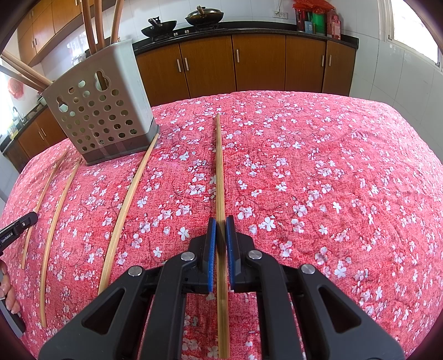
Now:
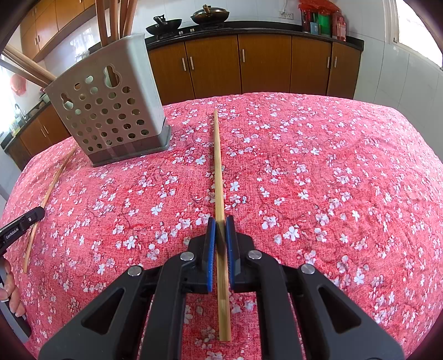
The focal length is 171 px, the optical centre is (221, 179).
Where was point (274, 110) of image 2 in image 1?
[260, 108]
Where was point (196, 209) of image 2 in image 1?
[177, 201]
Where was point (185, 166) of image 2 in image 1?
[170, 162]
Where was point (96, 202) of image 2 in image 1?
[89, 198]
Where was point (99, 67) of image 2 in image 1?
[90, 72]
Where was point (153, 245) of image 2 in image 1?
[137, 235]
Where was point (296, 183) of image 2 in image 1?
[275, 176]
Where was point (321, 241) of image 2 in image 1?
[298, 232]
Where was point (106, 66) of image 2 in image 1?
[96, 71]
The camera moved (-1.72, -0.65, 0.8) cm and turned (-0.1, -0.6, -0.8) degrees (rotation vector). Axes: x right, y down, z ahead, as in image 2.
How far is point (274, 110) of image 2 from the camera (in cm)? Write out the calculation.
In image 1: (260, 108)
Lens distortion: too large to triangulate
Estimated depth ~ 24.2 cm
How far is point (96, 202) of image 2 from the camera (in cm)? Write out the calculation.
In image 1: (89, 198)
Lens distortion: too large to triangulate
Estimated depth ~ 15.7 cm
